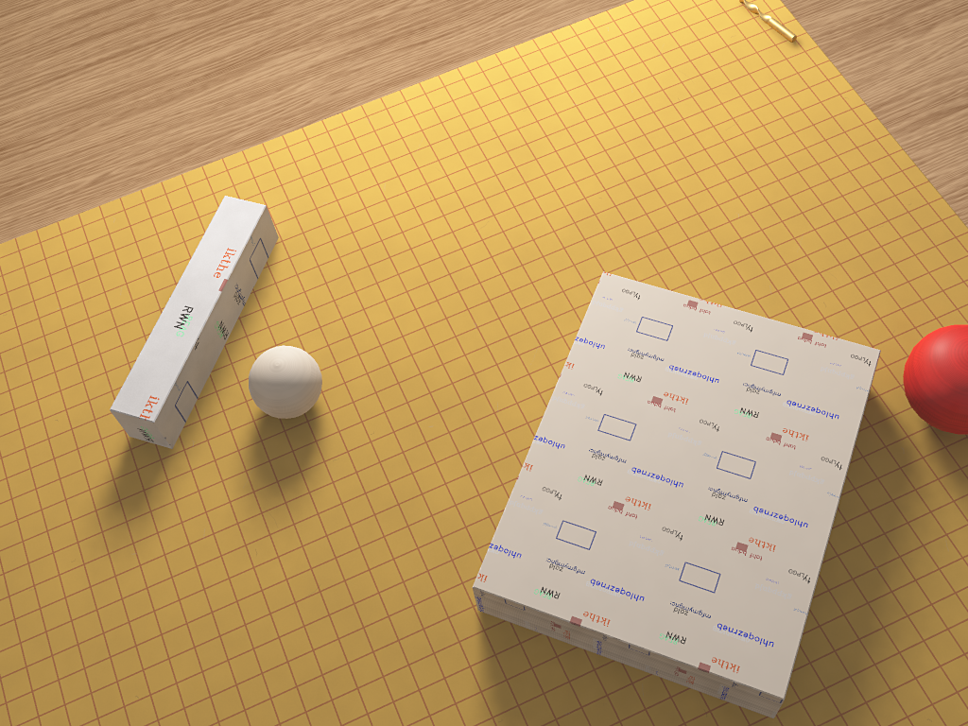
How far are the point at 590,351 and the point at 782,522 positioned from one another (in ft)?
0.590

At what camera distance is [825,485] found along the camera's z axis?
793 mm

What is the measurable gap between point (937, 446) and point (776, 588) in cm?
18.5

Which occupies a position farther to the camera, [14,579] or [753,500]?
[14,579]

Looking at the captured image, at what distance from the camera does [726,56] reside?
1049 millimetres

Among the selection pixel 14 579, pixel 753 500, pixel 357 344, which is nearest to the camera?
pixel 753 500

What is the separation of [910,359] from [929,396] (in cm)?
3.3

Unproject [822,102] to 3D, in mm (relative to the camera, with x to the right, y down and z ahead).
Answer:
(288, -221, 1016)

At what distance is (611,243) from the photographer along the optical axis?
3.152ft

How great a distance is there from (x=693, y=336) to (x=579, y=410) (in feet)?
0.331

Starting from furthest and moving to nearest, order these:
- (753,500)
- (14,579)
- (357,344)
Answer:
(357,344), (14,579), (753,500)

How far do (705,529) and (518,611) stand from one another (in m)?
0.134

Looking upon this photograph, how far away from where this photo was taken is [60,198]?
190.2cm

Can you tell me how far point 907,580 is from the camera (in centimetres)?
80.7

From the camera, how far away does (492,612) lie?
0.808 metres

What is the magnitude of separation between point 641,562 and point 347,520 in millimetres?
218

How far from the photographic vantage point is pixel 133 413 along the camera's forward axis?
2.836 feet

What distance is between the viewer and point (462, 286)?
95.1 cm

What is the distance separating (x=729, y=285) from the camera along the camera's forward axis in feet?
3.060

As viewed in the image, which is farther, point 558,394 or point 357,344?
point 357,344

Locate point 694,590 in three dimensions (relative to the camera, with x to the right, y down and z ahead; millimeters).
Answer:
(134, 145, 764)

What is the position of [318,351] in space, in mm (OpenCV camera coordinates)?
(-129, -9, 932)
